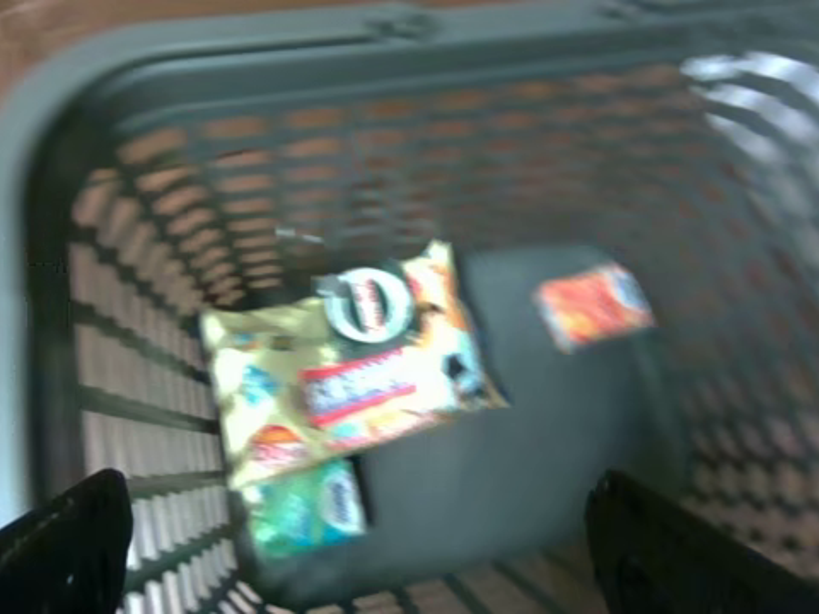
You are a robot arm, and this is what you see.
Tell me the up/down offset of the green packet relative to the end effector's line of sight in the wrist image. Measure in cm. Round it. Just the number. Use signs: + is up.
-21
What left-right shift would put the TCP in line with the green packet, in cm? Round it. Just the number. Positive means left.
+3
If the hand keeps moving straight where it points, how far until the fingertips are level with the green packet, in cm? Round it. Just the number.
21
